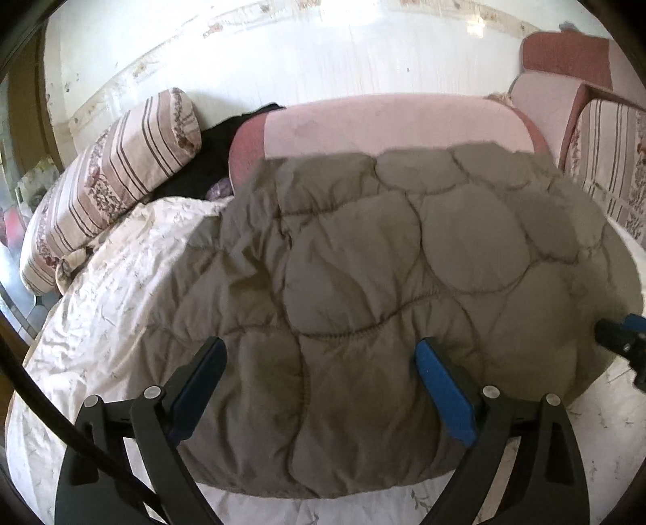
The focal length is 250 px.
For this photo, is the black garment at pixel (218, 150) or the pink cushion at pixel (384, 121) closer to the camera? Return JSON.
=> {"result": "pink cushion"}
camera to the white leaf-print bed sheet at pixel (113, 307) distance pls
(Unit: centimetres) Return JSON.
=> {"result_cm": 30.7}
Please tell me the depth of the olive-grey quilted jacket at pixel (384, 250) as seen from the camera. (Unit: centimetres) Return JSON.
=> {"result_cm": 14.4}
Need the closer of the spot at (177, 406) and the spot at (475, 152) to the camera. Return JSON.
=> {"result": "spot at (177, 406)"}
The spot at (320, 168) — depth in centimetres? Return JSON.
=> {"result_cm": 19.3}
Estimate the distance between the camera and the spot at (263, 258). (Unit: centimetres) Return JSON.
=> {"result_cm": 16.8}
